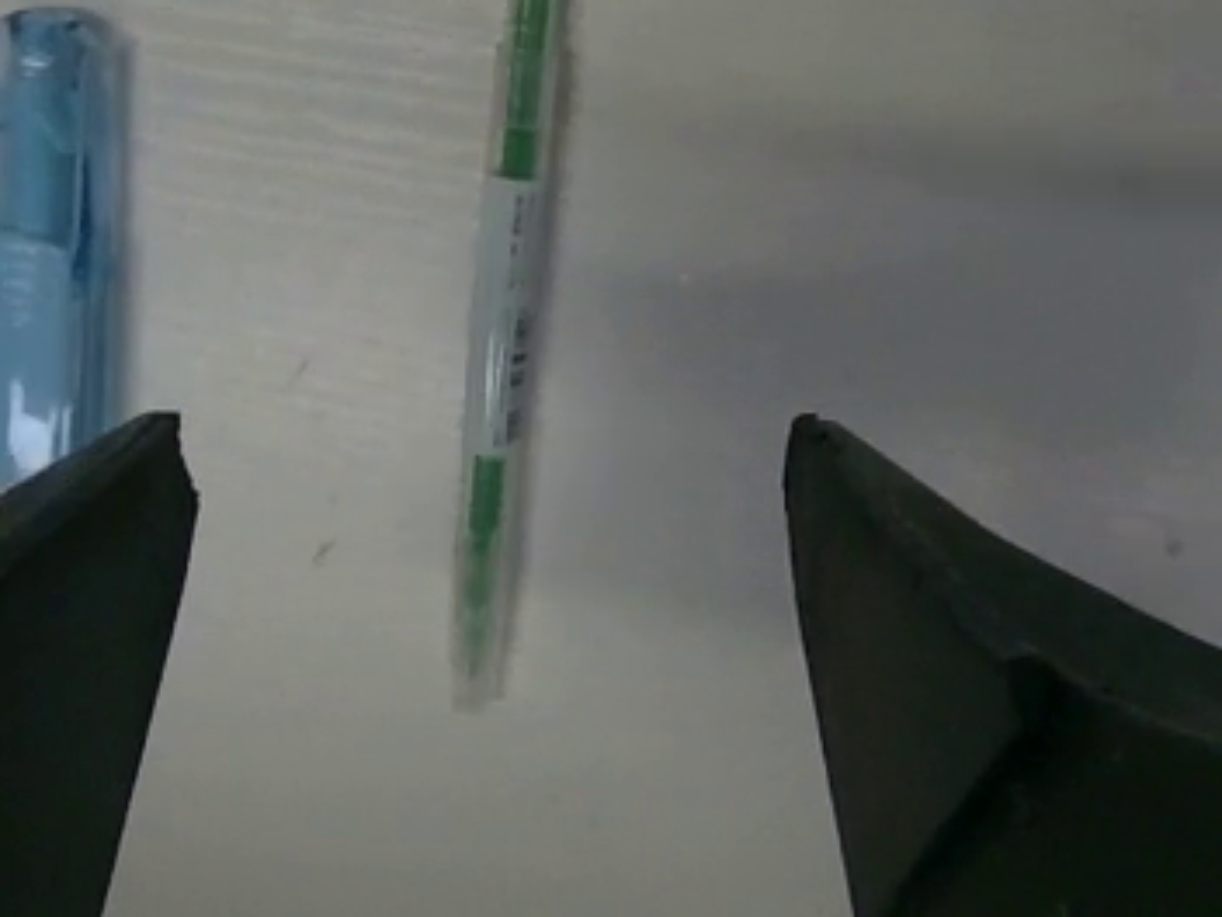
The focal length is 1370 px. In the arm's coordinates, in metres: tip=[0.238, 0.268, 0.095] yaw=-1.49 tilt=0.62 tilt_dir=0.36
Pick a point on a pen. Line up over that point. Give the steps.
Pen: at (512, 244)
Spot straight below the gripper: (600, 266)
Offset right in the picture ≈ -0.014 m
Offset up in the picture ≈ 0.003 m
Picture right, in the arm's axes = (cos(yaw), sin(yaw)) = (cos(-1.49), sin(-1.49)) = (0.081, -0.997)
Picture up, in the arm's axes = (-sin(yaw), cos(yaw)) = (0.997, 0.081)
Move = offset right · picture right + offset up · picture up = -0.014 · (0.081, -0.997) + 0.003 · (0.997, 0.081) = (0.002, 0.014) m
Target = tip + move = (0.238, 0.268) + (0.002, 0.014) = (0.240, 0.282) m
Length of the move = √(0.002² + 0.014²) = 0.014 m
Lined up already (within 0.02 m)? 0.014 < 0.02, so yes
